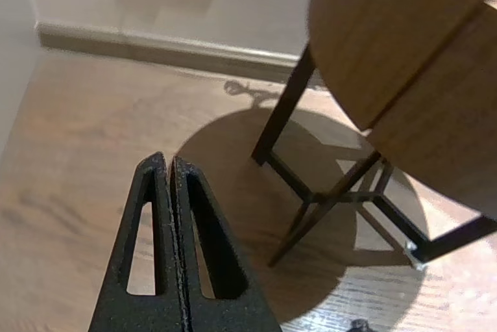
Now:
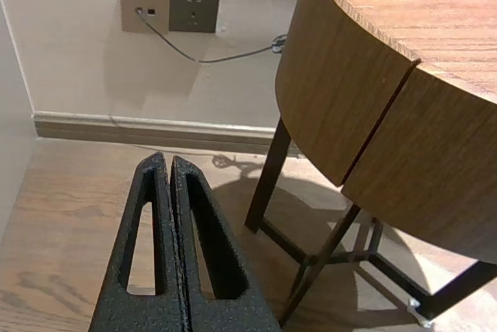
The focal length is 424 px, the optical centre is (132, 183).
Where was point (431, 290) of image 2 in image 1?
[431, 235]
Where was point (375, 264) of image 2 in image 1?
[378, 205]
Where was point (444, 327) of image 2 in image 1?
[436, 271]
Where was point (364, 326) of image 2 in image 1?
[358, 264]
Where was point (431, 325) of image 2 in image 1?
[424, 268]
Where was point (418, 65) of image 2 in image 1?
[492, 1]
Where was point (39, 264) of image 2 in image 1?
[39, 183]
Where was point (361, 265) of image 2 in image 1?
[364, 205]
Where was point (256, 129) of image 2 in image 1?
[275, 55]
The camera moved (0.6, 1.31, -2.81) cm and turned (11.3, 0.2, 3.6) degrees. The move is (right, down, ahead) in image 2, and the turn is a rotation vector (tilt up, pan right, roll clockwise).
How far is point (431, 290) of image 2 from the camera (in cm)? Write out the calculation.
In image 1: (431, 235)
Lens distortion: too large to triangulate
Estimated depth ≈ 79.7 cm
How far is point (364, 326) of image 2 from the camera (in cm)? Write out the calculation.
In image 1: (358, 264)
Lens distortion: small
Corrected for the turn = (358, 264) rotated by (-11.3, -0.2, -3.6) degrees = (376, 339)
Disparity in y = 339 - 326 = 13 px
Pixels from centre = 339 - 183 = 156 px
Depth = (focal length · move down - pixels from centre · move ahead) / disparity = (424 · 1.31 - 156 · (-2.81)) / 13 = (555.44 - (-438.36)) / 13 = 993.8 / 13 = 76.4 cm
